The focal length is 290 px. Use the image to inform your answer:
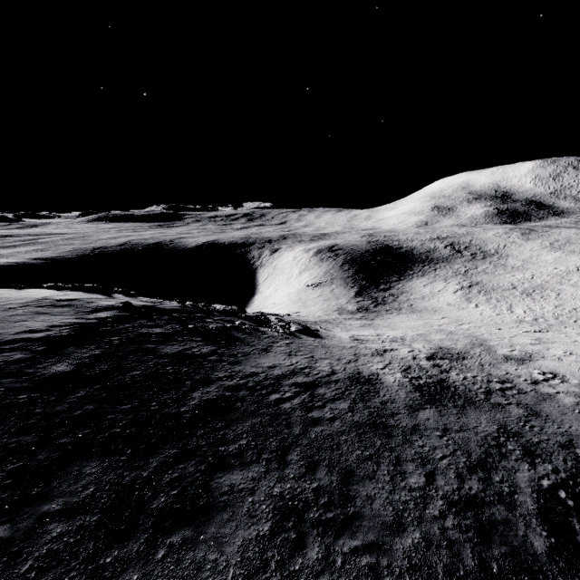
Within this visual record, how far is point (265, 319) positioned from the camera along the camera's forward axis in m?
26.6

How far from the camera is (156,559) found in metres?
6.46

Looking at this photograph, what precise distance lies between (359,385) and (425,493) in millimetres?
6255

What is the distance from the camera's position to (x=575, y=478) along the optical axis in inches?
421

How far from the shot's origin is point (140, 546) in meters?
6.64

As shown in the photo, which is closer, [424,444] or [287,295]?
[424,444]

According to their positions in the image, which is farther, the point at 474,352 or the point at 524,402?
the point at 474,352

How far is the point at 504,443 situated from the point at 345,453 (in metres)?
7.24

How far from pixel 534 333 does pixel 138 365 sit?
122 feet

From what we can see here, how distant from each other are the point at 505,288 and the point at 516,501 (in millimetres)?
54629

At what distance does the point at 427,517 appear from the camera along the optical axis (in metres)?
8.54

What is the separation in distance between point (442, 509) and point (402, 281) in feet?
197

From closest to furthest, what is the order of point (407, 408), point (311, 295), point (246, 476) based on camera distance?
point (246, 476) → point (407, 408) → point (311, 295)

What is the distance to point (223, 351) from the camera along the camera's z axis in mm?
16578

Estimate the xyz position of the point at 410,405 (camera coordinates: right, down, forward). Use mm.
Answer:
(5893, 5628, 14125)

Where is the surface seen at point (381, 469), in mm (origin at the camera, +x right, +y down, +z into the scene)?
(3162, 6184, 9969)

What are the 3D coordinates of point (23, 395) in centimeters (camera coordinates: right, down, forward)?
(-956, 378, 1039)

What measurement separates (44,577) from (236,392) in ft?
24.5

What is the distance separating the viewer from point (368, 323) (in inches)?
1598

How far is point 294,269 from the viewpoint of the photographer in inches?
3140

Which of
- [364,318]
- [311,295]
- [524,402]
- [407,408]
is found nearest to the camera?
[407,408]

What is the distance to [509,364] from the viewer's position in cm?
2056
